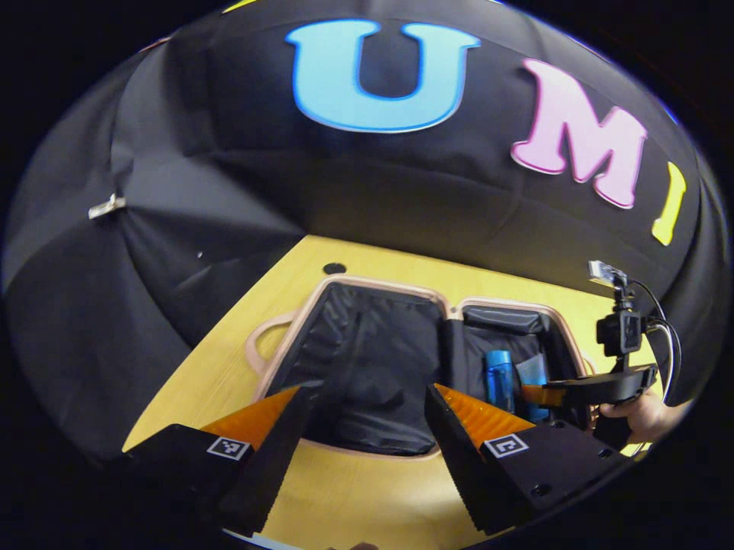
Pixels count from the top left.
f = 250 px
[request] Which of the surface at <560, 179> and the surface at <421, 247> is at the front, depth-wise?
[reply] The surface at <560, 179>.
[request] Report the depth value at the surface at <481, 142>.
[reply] Approximately 33.5 centimetres.
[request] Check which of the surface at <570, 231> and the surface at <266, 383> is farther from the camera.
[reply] The surface at <570, 231>.
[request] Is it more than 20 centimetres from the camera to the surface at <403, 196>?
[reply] Yes.
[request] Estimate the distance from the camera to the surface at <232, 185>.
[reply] Approximately 51.8 centimetres.
